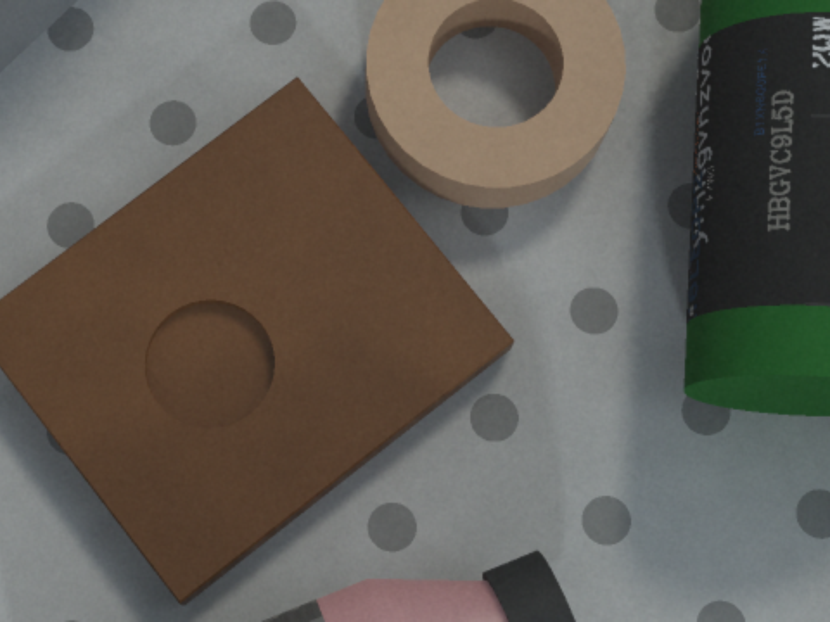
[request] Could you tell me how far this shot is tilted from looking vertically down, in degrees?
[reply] 12 deg
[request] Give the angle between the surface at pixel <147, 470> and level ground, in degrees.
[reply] 0 deg
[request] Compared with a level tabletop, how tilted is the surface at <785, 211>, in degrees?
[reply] 25 deg
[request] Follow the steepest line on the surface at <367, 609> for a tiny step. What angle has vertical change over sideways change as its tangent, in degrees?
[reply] 46 deg
